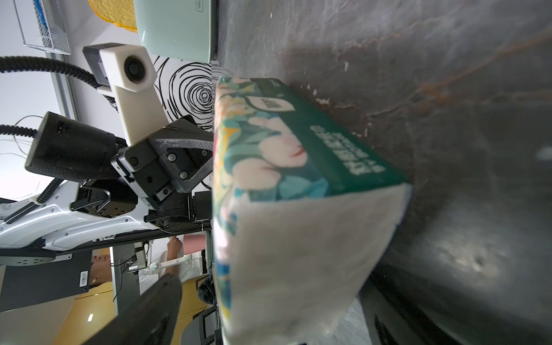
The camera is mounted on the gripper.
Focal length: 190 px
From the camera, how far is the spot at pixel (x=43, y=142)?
0.181 m
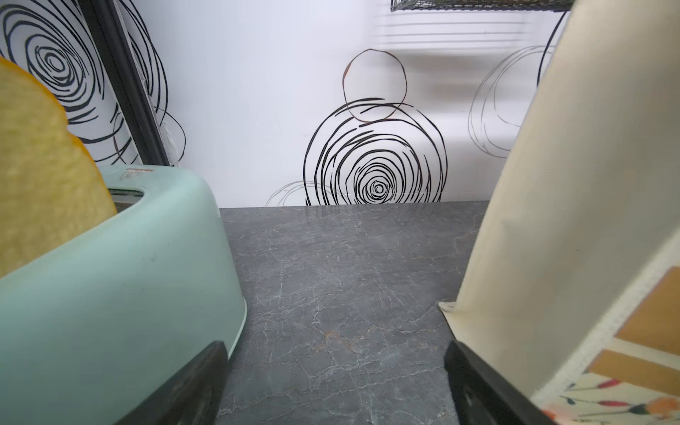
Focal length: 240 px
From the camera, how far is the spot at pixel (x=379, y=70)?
0.438 m
